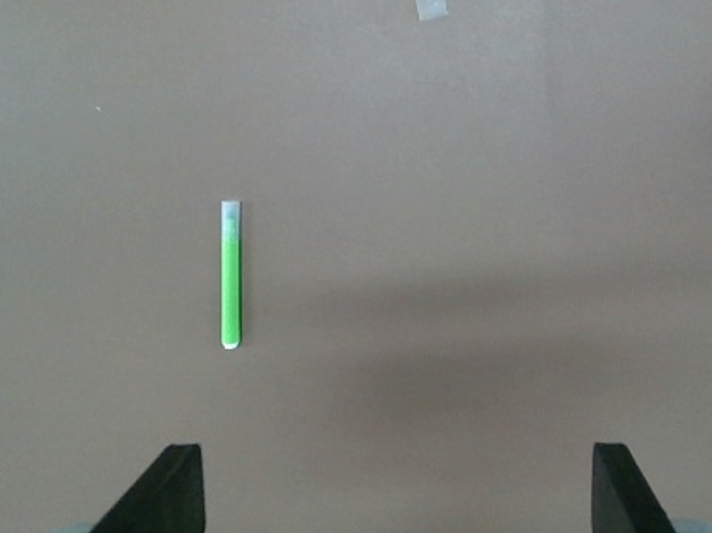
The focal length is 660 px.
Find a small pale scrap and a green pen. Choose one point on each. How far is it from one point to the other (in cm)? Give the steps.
Small pale scrap: at (430, 0), depth ≈ 54.9 cm
Green pen: at (229, 208), depth ≈ 57.7 cm
Offset across the image ≈ 24.7 cm
Depth offset = 57.7 - 54.9 = 2.8 cm
Straight-line distance = sqrt(offset across the image^2 + depth offset^2) = sqrt(24.7^2 + 2.8^2) = 24.9 cm
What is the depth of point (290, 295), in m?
0.58
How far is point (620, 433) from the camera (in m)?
0.59
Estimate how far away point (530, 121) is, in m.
0.56
